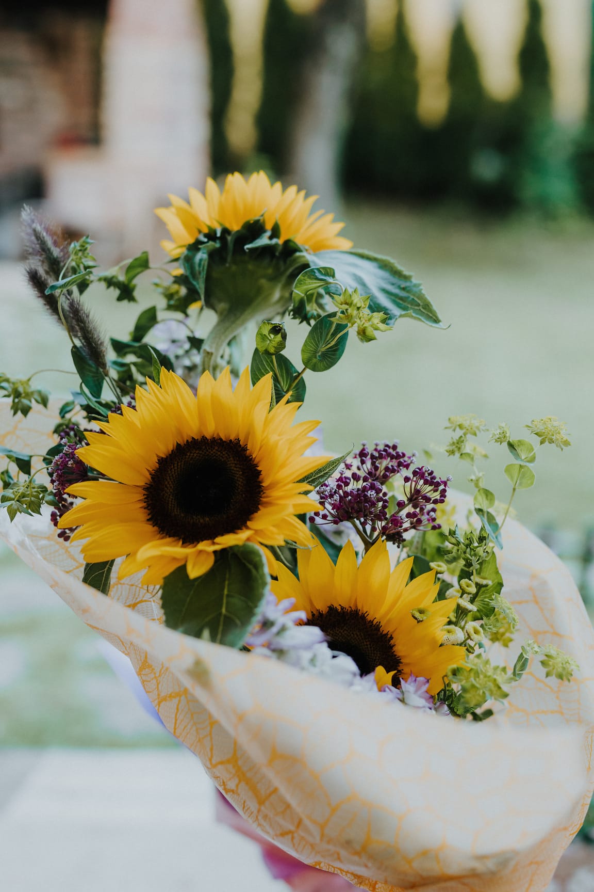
Question: what length is the yellow sunflower seen at 193,476
Answer in centimeters.
Answer: 12.9 centimetres.

Question: Teleop here, how wide is the purple berry cluster seen at 374,496 so I can set the jaws in centimeters?
Answer: 6.2 centimetres.

Question: Kindly provide the distance between the green leaf seen at 380,284 and the pale lavender flower seen at 282,627. Answer in centimeters.
Answer: 19.6 centimetres.

Question: How wide do my fingers need to spread to hold the sunflower center disc seen at 203,490 in centimeters?
Answer: 5.6 centimetres.

